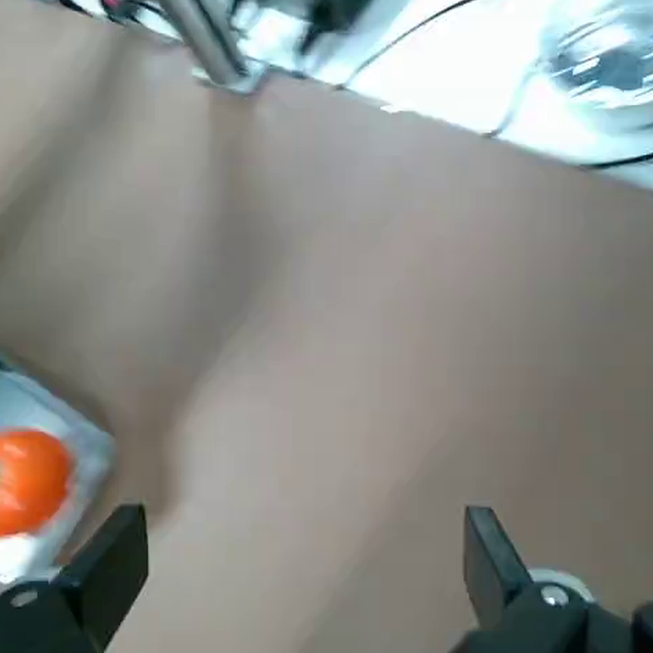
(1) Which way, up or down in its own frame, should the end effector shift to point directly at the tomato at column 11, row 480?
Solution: The gripper should go down.
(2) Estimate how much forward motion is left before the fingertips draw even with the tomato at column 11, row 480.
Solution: I'd say 243 millimeters.
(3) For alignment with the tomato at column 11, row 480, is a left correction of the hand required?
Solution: Yes.
